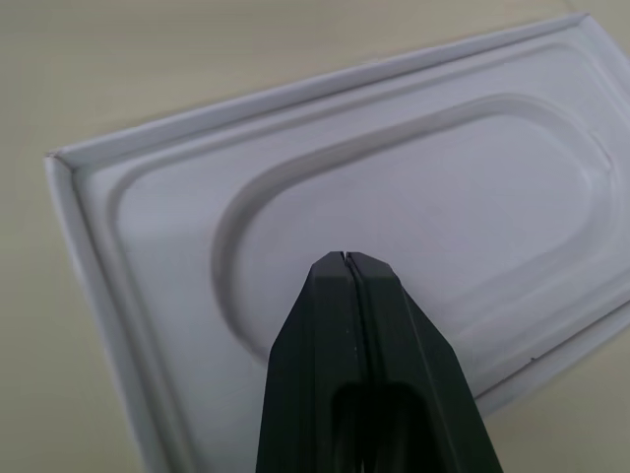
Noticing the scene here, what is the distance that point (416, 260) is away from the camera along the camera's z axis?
11.1cm

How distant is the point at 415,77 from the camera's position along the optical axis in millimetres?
125

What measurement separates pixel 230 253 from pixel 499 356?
0.251ft

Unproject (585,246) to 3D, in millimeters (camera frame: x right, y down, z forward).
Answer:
(90, 4, 126)

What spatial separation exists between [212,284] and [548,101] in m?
0.133

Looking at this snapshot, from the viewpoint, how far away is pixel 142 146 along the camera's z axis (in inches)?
3.83

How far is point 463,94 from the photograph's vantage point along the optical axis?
5.12 inches

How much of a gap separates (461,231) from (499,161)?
1.28 inches

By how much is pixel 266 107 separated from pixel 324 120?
1.7cm

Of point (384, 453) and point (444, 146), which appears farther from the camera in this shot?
point (444, 146)

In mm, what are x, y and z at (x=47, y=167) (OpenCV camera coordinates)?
(-64, -17, 93)

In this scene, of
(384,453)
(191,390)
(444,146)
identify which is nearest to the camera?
(384,453)

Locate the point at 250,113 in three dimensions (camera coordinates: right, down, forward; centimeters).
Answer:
(-1.7, -3.4, 10.7)

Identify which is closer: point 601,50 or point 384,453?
point 384,453

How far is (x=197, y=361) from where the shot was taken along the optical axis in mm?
88

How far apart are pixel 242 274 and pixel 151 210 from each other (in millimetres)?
27

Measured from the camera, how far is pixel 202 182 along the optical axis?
9.9 cm

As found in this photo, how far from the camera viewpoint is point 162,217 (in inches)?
3.76

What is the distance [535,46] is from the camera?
14.6cm

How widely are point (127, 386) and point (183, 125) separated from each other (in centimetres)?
6.3

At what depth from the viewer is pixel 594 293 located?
0.117m

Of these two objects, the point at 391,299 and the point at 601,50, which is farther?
the point at 601,50

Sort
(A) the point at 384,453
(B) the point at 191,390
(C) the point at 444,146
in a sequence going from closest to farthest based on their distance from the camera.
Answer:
(A) the point at 384,453, (B) the point at 191,390, (C) the point at 444,146
